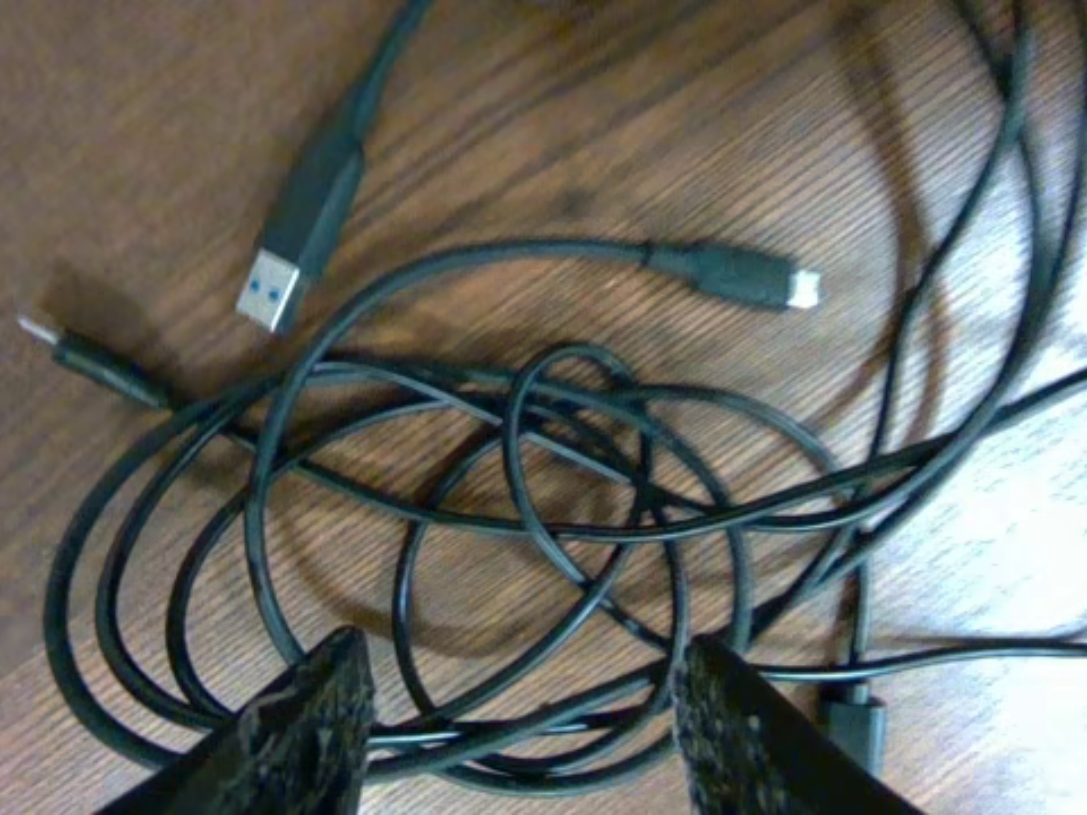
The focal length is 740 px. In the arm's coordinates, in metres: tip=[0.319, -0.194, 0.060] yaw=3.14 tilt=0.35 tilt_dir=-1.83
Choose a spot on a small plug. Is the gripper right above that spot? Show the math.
Small plug: pixel (78, 352)
Going straight down, the gripper lands at: (509, 535)
Offset right in the image ≈ -0.084 m
Offset up in the image ≈ 0.038 m
Image right, in the arm's axes = (cos(yaw), sin(yaw)) = (cos(3.14), sin(3.14)) = (-1.000, 0.002)
Image up, in the arm's axes = (-sin(yaw), cos(yaw)) = (-0.002, -1.000)
Move = offset right * image right + offset up * image up = -0.084 * (-1.000, 0.002) + 0.038 * (-0.002, -1.000) = (0.084, -0.038) m
Target = tip + move = (0.319, -0.194) + (0.084, -0.038) = (0.403, -0.232) m
Distance to move = sqrt(0.084^2 + (-0.038)^2) = 0.092 m
Lined up (within 0.02 m)? 0.092 >= 0.02, so no
